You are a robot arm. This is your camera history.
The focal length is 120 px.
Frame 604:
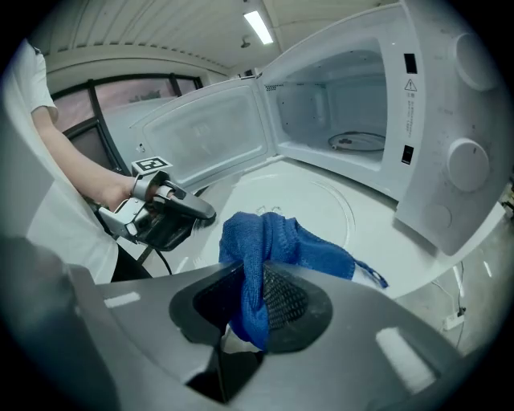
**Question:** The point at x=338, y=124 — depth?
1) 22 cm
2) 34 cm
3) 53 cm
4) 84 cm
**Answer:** 2)

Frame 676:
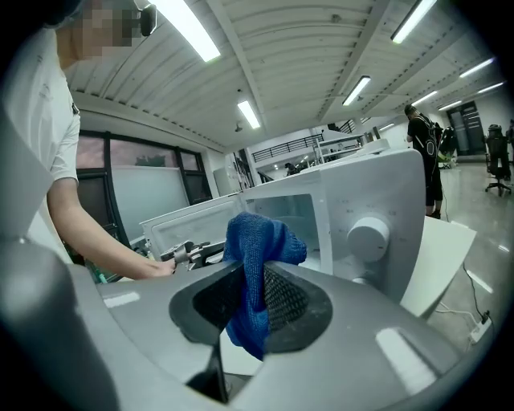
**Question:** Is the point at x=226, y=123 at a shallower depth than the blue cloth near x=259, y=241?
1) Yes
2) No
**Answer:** 2)

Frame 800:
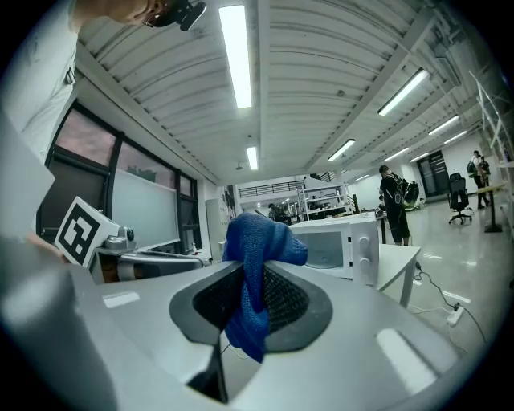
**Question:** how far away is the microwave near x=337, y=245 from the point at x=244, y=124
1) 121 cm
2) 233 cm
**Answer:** 2)

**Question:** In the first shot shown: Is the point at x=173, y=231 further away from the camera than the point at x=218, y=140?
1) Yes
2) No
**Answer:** 2)

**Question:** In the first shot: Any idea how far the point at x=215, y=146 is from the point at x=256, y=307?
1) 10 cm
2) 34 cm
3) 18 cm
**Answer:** 2)

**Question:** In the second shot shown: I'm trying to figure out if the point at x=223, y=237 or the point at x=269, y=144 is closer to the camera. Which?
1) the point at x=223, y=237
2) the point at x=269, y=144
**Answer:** 1)

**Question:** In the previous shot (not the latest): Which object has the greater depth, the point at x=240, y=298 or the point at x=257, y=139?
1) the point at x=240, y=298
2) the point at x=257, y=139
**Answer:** 2)

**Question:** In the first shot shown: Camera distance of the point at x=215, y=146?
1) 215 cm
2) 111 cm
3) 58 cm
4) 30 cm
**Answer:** 4)

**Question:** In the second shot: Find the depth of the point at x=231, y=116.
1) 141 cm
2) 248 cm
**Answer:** 2)

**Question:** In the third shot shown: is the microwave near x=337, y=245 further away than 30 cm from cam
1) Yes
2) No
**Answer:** 1)

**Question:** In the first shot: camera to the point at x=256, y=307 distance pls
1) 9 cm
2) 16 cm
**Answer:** 1)

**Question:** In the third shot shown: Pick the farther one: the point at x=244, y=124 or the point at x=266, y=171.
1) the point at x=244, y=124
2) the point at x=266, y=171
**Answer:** 2)

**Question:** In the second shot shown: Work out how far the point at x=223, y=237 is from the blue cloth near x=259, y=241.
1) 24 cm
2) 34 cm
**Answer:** 2)

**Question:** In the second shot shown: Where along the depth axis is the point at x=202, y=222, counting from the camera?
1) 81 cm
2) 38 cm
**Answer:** 2)

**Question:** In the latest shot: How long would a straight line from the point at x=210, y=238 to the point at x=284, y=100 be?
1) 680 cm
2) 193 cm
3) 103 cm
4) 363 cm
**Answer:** 4)

